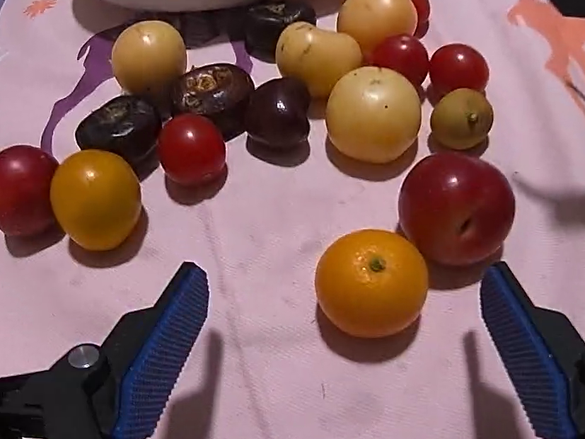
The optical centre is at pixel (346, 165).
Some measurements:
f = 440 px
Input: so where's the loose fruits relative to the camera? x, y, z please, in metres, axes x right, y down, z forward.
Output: (0.012, -0.017, 0.170)
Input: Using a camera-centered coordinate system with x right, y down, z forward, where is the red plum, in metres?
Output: (0.037, 0.016, 0.136)
